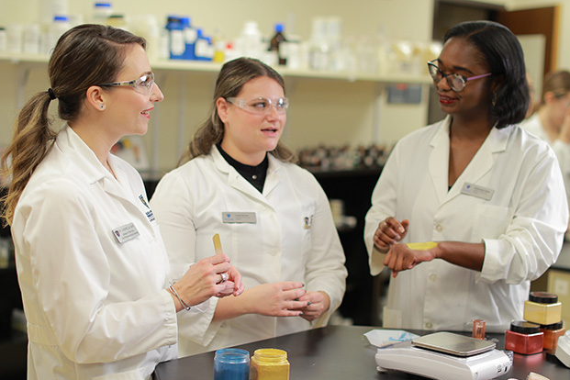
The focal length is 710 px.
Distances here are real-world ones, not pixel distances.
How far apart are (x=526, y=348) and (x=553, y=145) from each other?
2.51m

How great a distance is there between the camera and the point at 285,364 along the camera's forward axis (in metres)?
1.62

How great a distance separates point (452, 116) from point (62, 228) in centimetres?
142

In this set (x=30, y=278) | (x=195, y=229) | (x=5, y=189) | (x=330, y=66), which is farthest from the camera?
(x=330, y=66)

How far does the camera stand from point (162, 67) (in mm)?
3558

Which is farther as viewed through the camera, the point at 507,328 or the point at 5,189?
the point at 5,189

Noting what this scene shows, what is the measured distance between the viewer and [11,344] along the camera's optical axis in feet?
10.9

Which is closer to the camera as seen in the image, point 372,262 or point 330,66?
point 372,262

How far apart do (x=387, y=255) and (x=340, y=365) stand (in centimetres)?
44

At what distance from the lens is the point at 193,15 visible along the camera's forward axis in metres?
4.20

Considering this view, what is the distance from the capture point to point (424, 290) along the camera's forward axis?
2331 mm

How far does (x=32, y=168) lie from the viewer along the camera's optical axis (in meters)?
1.63

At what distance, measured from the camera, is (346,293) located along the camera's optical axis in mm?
4917

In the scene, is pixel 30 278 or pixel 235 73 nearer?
pixel 30 278

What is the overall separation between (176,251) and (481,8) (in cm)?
495

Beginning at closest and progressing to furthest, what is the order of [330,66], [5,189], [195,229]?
[195,229], [5,189], [330,66]

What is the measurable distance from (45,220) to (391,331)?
1.03 meters

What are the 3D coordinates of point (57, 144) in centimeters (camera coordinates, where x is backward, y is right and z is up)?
(-166, -53, 11)

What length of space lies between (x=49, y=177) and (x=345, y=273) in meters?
1.17

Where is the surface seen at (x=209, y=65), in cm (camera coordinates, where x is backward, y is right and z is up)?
(-371, -40, 65)

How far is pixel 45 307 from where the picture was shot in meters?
1.50

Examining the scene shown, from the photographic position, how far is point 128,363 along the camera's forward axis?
5.44 ft

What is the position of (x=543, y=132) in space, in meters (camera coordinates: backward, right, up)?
(-4.29, 1.58, 0.35)
